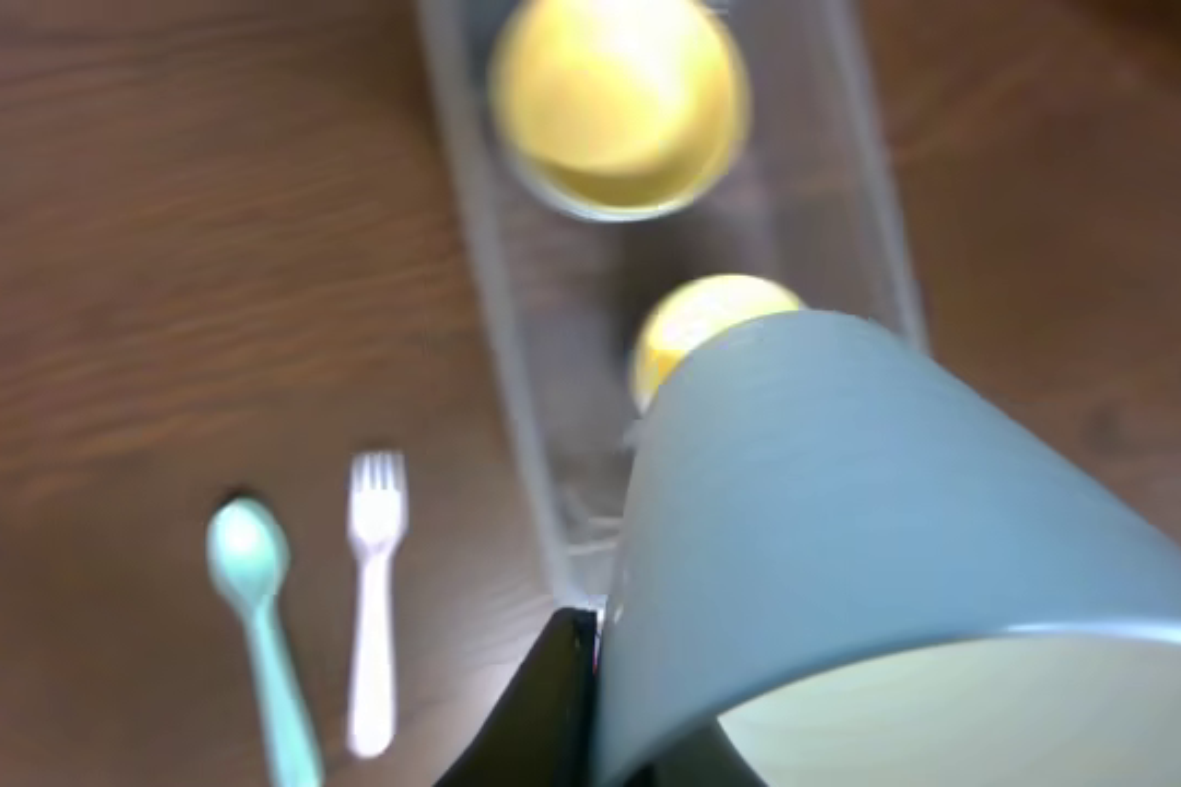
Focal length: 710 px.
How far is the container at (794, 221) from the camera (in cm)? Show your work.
True size ≈ 25.3 cm
Opposite edges: (483, 309), (899, 217)
Size in the image = √((899 - 483)² + (309 - 217)²) = 426 px
Depth = focal length × true size / size in the image = 710 × 25.3 / 426 = 42.2 cm
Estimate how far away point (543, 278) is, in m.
0.396
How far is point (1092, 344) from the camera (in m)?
0.438
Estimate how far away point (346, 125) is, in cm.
38.6
